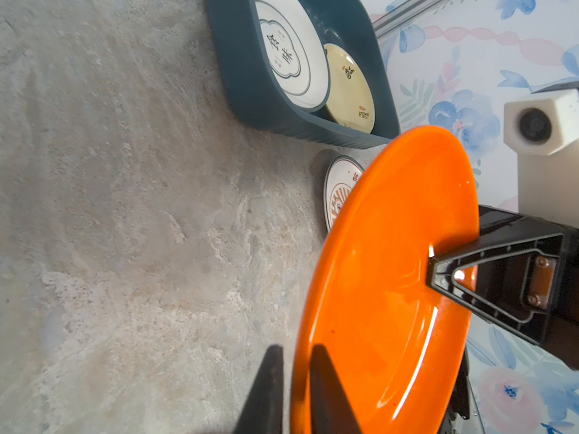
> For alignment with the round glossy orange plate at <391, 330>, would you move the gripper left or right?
right
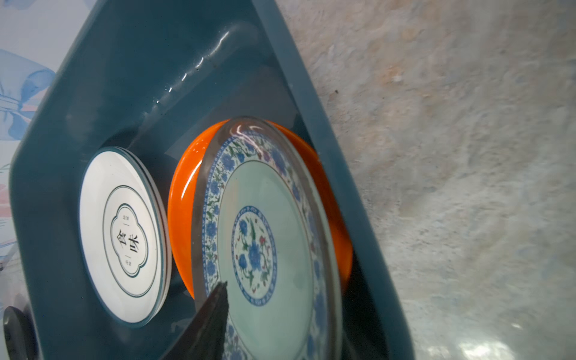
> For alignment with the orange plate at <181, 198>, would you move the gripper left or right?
left
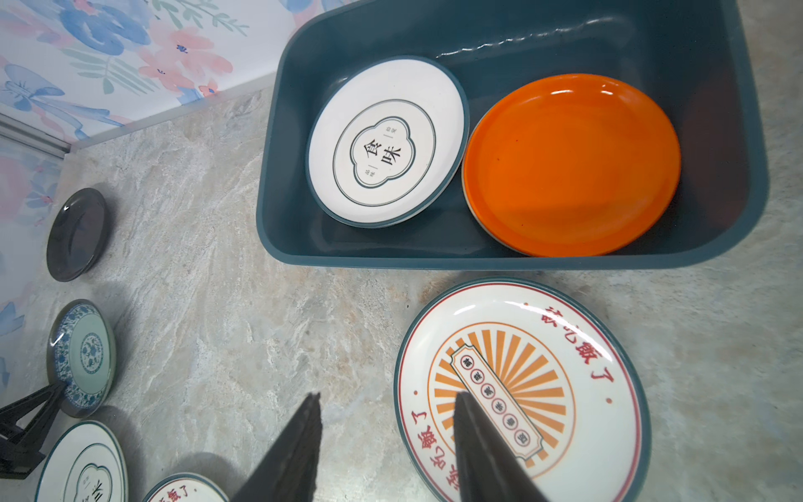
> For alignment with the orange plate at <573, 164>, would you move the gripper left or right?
right
